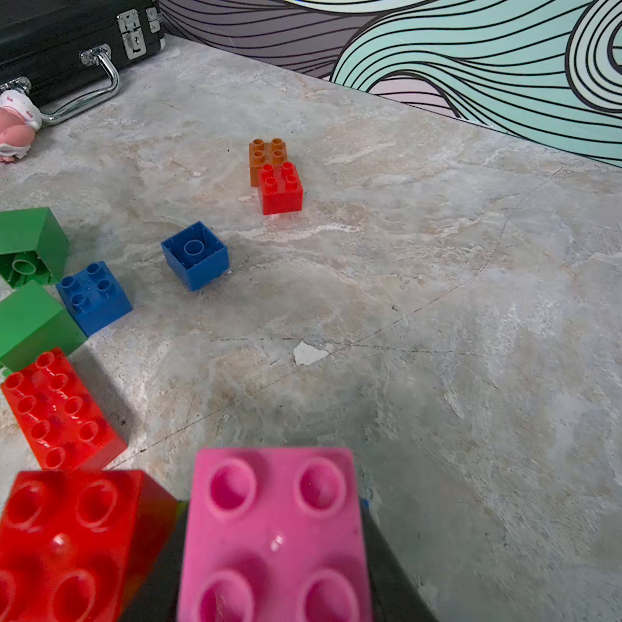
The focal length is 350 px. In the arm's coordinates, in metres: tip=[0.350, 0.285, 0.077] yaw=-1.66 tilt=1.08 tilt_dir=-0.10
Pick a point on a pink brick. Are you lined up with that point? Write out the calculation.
Pink brick: at (274, 533)
Where the gripper would land if lowered straight down: (269, 506)
Gap right in the picture ≈ 0.000 m
Gap up in the picture ≈ -0.009 m
Picture right, in the arm's axes = (cos(yaw), sin(yaw)) = (cos(-1.66), sin(-1.66)) = (-0.089, -0.996)
Picture up, in the arm's axes = (-sin(yaw), cos(yaw)) = (0.996, -0.089)
Move = gap right × picture right + gap up × picture up = 0.000 × (-0.089, -0.996) + (-0.009) × (0.996, -0.089) = (-0.009, 0.001) m
Goal = tip + move = (0.350, 0.285) + (-0.009, 0.001) = (0.341, 0.286) m
Distance to move = √((-0.009)² + 0.001²) = 0.009 m
Lined up (within 0.02 m)? 0.009 < 0.02, so yes
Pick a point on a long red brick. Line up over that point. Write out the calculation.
Long red brick: at (58, 409)
Where the gripper would land if lowered straight down: (269, 506)
Gap right in the picture ≈ -0.105 m
Gap up in the picture ≈ 0.047 m
Picture right, in the arm's axes = (cos(yaw), sin(yaw)) = (cos(-1.66), sin(-1.66)) = (-0.089, -0.996)
Picture up, in the arm's axes = (-sin(yaw), cos(yaw)) = (0.996, -0.089)
Move = gap right × picture right + gap up × picture up = -0.105 × (-0.089, -0.996) + 0.047 × (0.996, -0.089) = (0.056, 0.100) m
Goal = tip + move = (0.350, 0.285) + (0.056, 0.100) = (0.406, 0.385) m
Distance to move = √(0.056² + 0.100²) = 0.115 m
Lined up already (within 0.02 m)? 0.115 ≥ 0.02, so no
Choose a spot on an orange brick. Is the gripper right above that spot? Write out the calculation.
Orange brick: at (267, 153)
Where the gripper would land if lowered straight down: (269, 506)
Gap right in the picture ≈ -0.002 m
Gap up in the picture ≈ 0.262 m
Picture right, in the arm's axes = (cos(yaw), sin(yaw)) = (cos(-1.66), sin(-1.66)) = (-0.089, -0.996)
Picture up, in the arm's axes = (-sin(yaw), cos(yaw)) = (0.996, -0.089)
Move = gap right × picture right + gap up × picture up = -0.002 × (-0.089, -0.996) + 0.262 × (0.996, -0.089) = (0.261, -0.021) m
Goal = tip + move = (0.350, 0.285) + (0.261, -0.021) = (0.611, 0.264) m
Distance to move = √(0.261² + (-0.021)²) = 0.262 m
Lined up (within 0.02 m)? 0.262 ≥ 0.02, so no
